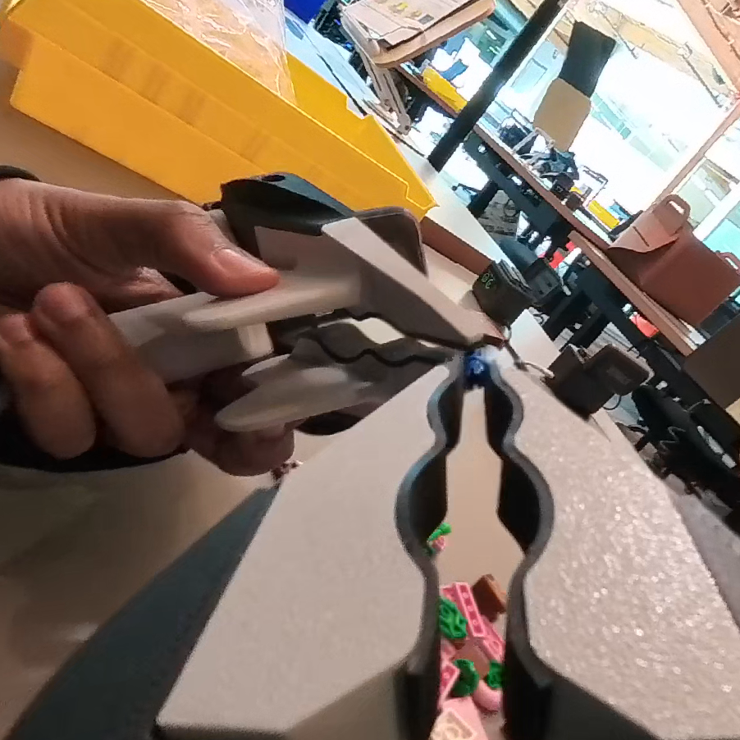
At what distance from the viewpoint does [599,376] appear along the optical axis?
2.334 ft

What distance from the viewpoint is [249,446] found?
0.22 metres

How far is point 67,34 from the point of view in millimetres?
443

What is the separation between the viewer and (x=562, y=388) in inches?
28.85

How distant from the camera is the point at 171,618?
7.8 centimetres

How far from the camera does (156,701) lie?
6.8cm

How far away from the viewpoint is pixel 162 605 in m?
0.08

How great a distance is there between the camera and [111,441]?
0.22 m
